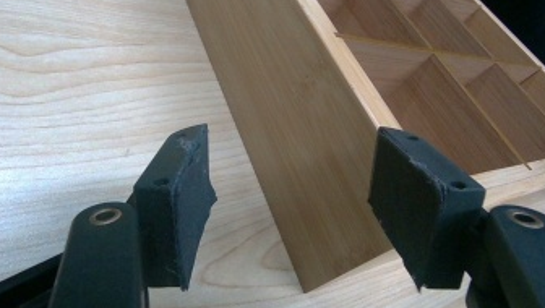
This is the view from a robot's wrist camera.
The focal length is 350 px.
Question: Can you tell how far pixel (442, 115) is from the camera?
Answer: 180 mm

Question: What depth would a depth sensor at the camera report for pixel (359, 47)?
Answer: 151 mm

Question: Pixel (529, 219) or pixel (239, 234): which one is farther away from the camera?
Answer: Pixel (239, 234)

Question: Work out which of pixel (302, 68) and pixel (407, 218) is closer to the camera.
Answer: Pixel (407, 218)

